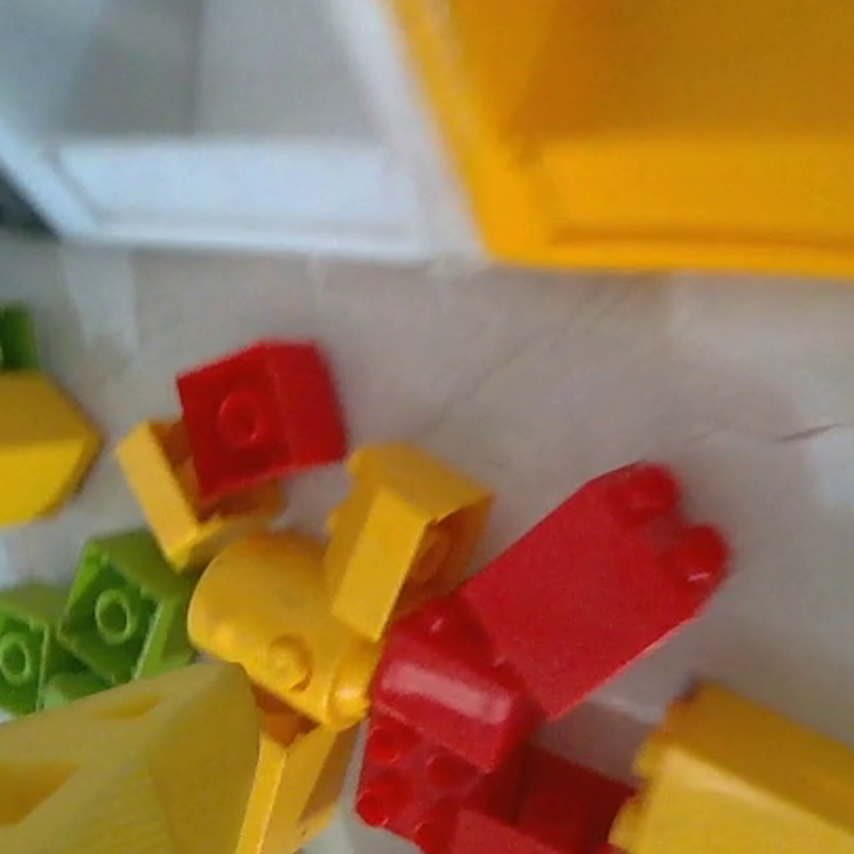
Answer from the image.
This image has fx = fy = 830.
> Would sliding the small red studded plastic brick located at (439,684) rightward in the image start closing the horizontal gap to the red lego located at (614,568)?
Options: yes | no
yes
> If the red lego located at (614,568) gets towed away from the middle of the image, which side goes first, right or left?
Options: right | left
right
